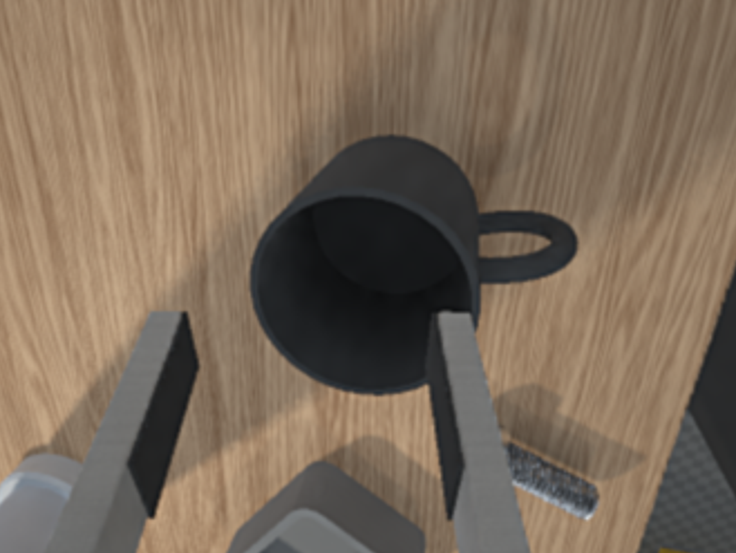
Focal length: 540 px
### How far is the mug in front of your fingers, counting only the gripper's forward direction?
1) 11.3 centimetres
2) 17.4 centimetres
1

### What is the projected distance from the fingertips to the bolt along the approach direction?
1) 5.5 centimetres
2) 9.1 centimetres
1

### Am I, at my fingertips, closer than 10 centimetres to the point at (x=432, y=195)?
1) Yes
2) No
1

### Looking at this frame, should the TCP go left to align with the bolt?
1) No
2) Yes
1

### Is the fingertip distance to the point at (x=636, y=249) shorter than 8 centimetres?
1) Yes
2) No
2

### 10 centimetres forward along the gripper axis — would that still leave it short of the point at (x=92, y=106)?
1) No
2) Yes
2

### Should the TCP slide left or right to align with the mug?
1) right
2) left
1

